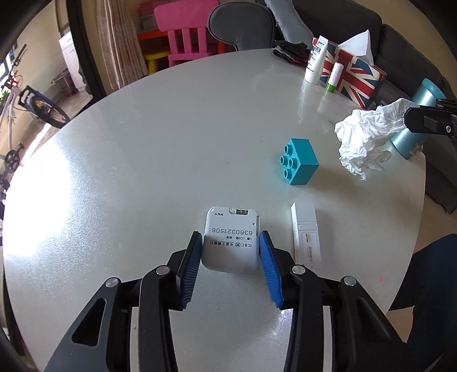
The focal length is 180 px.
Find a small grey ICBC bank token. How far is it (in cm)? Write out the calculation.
Pixel: (231, 240)
Endpoints: (229, 273), (235, 208)
Size in pixels = sqrt((235 - 229)^2 + (273 - 208)^2) = 65 px
Real size: about 4.7 cm
Distance = focal length * real size / size in pixels = 180 * 4.7 / 65 = 13.0 cm
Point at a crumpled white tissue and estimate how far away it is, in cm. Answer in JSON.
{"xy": [363, 140], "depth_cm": 9.0}
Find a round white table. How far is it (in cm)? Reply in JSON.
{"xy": [171, 143], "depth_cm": 18.3}
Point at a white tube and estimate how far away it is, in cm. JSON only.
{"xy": [314, 61], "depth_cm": 23.7}
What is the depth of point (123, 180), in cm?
15.8
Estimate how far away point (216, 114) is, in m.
0.208
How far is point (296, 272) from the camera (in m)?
0.074
